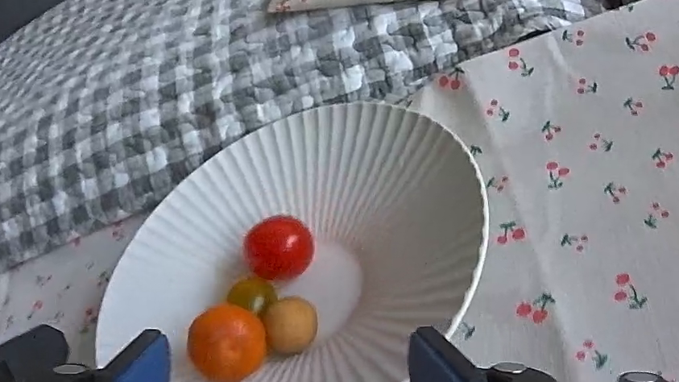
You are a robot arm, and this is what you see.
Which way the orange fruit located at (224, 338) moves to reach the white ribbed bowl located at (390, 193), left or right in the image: right.
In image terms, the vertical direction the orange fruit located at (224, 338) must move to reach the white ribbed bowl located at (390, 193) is up.
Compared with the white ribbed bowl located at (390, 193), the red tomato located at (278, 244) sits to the left in the photo.
